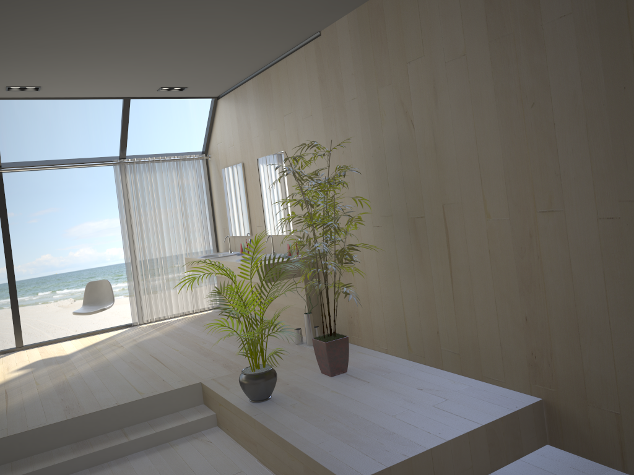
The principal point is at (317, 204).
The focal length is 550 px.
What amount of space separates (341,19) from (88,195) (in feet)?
44.8

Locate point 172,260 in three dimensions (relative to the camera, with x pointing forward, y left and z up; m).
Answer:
(7.06, 1.86, -0.72)

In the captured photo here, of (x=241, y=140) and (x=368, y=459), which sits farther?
(x=241, y=140)

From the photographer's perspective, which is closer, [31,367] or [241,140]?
[31,367]

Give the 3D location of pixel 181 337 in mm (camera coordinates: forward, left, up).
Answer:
(5940, 1466, -1440)

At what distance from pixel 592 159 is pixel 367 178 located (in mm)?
1918

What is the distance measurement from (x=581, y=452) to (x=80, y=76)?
5.07 m

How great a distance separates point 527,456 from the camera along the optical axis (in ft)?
10.0

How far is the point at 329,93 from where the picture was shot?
15.6 ft

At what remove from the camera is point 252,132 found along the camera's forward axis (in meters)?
6.16

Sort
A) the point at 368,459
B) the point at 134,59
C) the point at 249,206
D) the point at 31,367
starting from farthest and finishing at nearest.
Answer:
1. the point at 249,206
2. the point at 31,367
3. the point at 134,59
4. the point at 368,459

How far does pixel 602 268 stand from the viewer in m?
2.77

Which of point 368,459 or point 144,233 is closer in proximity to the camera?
point 368,459

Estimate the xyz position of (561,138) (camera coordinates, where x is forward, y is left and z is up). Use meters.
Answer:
(2.89, -1.29, 0.35)

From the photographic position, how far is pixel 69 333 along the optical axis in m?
15.8

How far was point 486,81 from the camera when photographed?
129 inches

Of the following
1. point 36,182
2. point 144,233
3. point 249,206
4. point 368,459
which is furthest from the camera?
point 36,182

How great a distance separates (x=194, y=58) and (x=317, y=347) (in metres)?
2.89

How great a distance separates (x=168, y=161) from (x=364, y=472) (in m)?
5.38

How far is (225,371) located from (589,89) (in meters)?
3.34

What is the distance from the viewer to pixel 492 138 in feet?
10.8

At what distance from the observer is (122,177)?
685 centimetres

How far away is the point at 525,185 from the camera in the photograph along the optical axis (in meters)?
3.11
